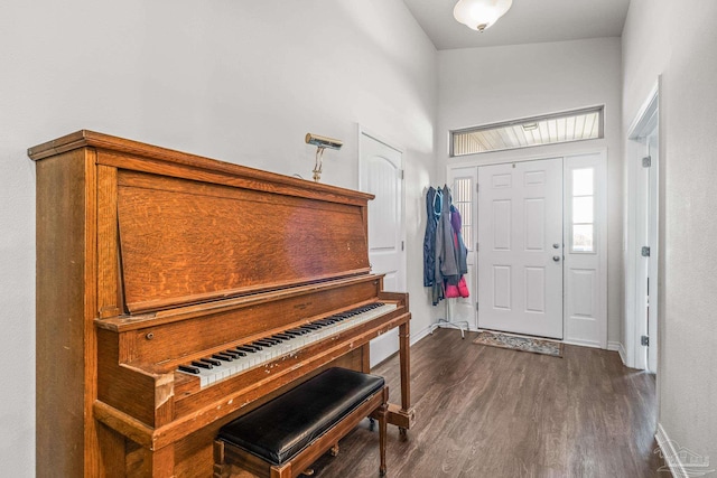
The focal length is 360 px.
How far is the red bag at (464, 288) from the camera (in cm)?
421.5
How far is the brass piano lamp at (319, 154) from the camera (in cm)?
212.1
